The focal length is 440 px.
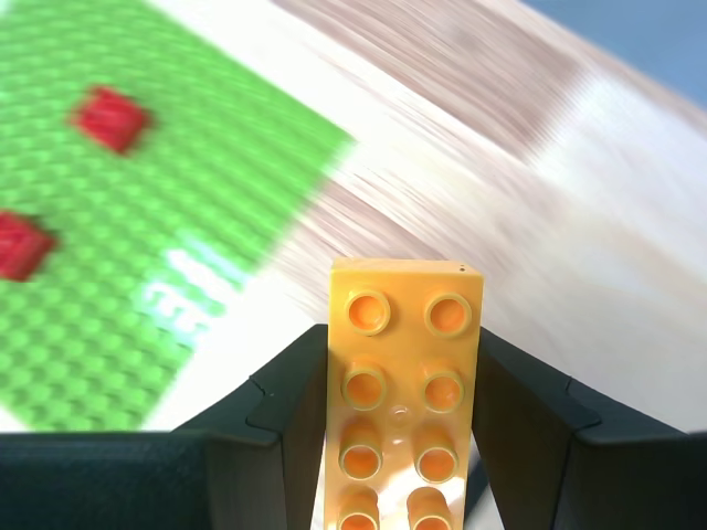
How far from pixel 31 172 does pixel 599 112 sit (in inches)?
14.48

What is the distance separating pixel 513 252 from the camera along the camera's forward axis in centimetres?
26.4

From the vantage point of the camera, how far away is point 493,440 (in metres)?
0.08

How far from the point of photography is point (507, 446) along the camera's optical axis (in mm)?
79

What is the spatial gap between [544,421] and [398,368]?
0.03m

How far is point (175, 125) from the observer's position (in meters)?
0.28

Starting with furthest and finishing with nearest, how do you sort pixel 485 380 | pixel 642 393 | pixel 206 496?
pixel 642 393 → pixel 485 380 → pixel 206 496

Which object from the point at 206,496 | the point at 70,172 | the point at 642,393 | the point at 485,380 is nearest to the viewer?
the point at 206,496

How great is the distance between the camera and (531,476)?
70 millimetres

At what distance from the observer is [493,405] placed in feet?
0.27

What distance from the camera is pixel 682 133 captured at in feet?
0.88

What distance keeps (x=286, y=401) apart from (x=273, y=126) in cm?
24.4

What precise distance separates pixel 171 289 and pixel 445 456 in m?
0.22

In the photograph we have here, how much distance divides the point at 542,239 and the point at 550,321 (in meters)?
0.05

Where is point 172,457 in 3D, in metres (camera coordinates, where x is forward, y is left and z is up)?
(0.034, 0.015, -0.015)

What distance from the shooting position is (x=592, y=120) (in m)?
0.27

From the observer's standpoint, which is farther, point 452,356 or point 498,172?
point 498,172

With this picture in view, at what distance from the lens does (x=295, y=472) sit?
67mm

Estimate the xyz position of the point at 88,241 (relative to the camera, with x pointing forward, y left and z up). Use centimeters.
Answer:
(27.4, 17.2, 1.5)

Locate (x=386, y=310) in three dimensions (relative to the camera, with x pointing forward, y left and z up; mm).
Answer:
(88, -5, -9)

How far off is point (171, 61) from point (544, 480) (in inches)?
12.53

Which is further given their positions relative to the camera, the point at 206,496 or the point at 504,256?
the point at 504,256

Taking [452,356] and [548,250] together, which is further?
[548,250]
